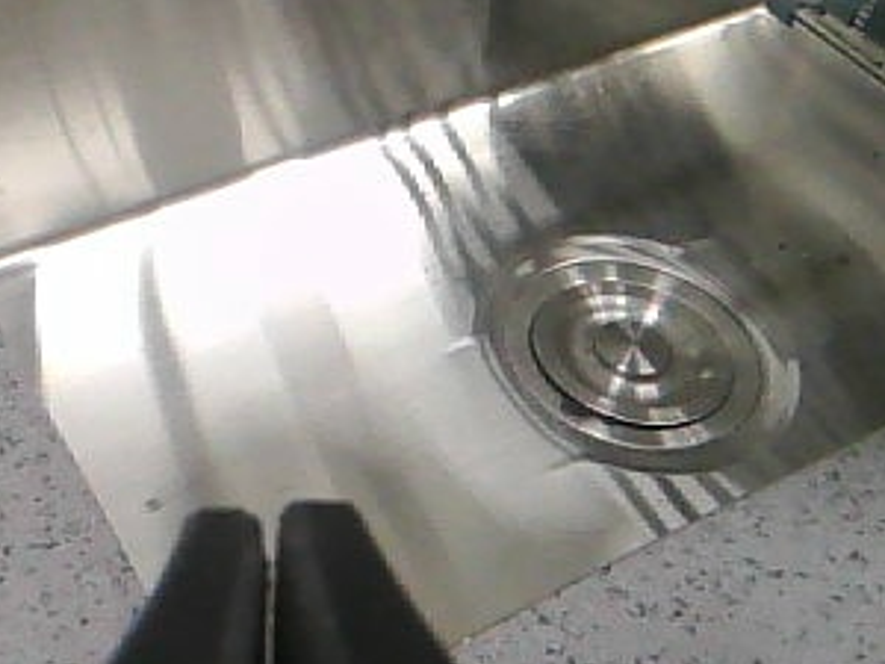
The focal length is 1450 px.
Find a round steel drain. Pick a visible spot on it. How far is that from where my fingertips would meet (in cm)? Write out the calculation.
Where the fingertips would meet: pixel (273, 598), depth ≈ 12.0 cm
Round steel drain: pixel (623, 346), depth ≈ 63.4 cm
Ahead = object depth − fingertip depth = 63.4 − 12.0 = 51.4 cm
Right of the fingertips ≈ 15.4 cm
Down from the fingertips ≈ 1.8 cm
Total distance = √(ahead² + right² + down²) = √(51.4² + 15.4² + 1.8²) = 53.7 cm
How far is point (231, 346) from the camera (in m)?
0.611
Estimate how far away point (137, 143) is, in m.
0.644
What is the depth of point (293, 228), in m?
0.664
